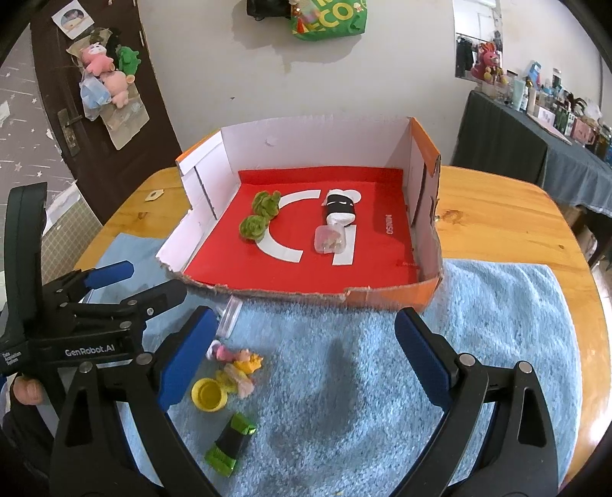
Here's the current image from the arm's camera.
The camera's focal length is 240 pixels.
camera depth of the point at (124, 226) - 38.9 cm
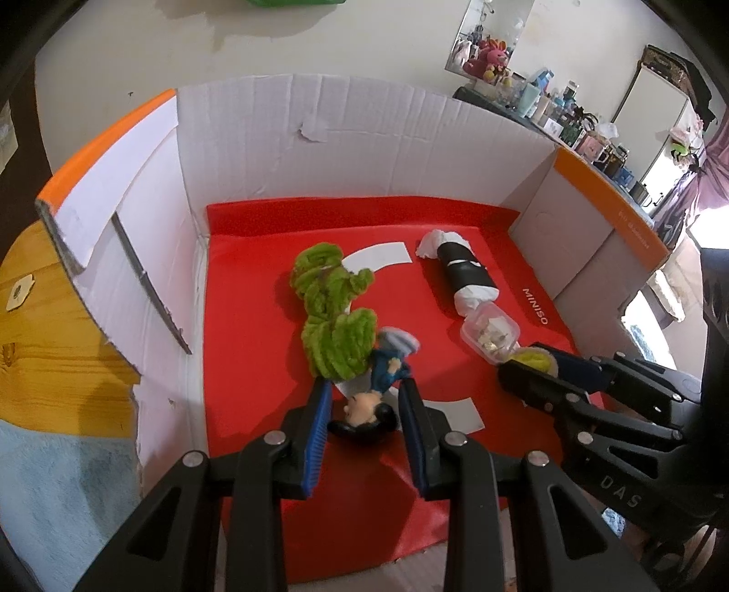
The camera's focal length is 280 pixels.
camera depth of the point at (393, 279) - 17.8 cm
